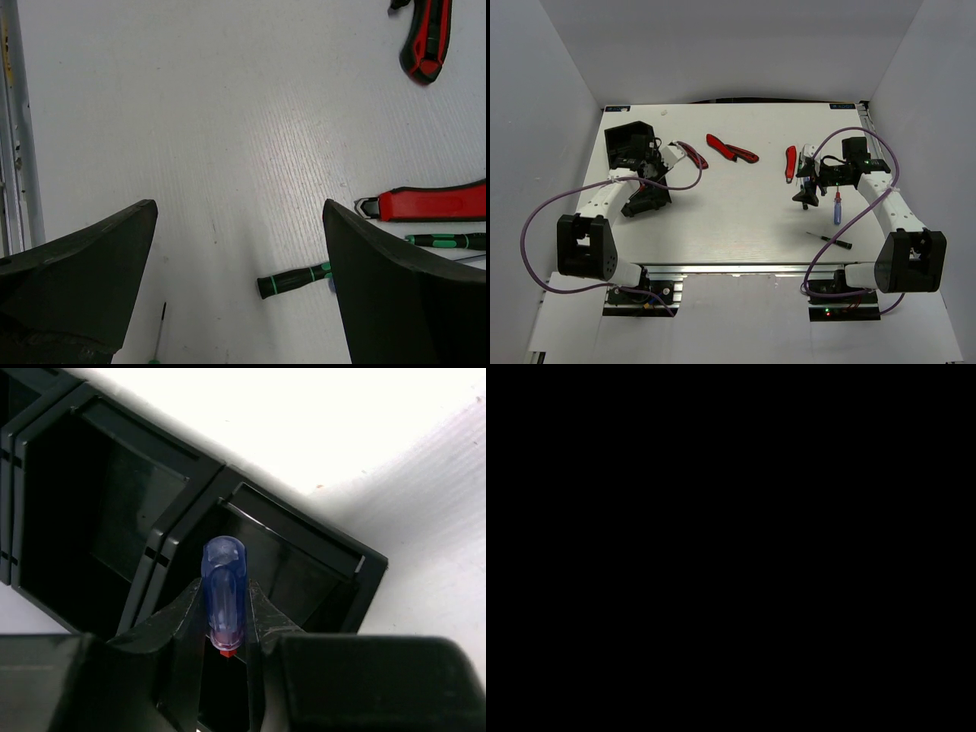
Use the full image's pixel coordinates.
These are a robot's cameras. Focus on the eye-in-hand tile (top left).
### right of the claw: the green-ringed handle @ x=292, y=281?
Yes

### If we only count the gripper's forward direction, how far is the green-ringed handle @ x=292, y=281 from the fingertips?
2.0 centimetres

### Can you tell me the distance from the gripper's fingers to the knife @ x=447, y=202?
22.5 centimetres

